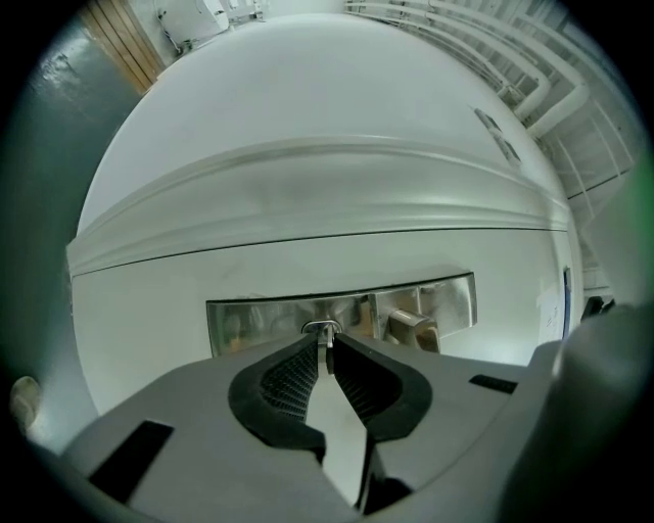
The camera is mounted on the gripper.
(1) Between the spot at pixel column 429, row 233 and the lock plate near column 255, row 319, what's the distance?
A. 14 centimeters
B. 22 centimeters
C. 9 centimeters
D. 33 centimeters
Solution: B.
(2) Give the depth of the lock plate near column 255, row 319 relative to the camera.
A. 10 centimeters
B. 14 centimeters
Solution: B.
(3) checking depth order, the spot at pixel column 356, row 349 or the spot at pixel column 352, row 186 nearer the camera?
A. the spot at pixel column 356, row 349
B. the spot at pixel column 352, row 186
Solution: A.
(4) camera to the spot at pixel column 201, row 341 distance pls
A. 14 centimeters
B. 28 centimeters
Solution: A.
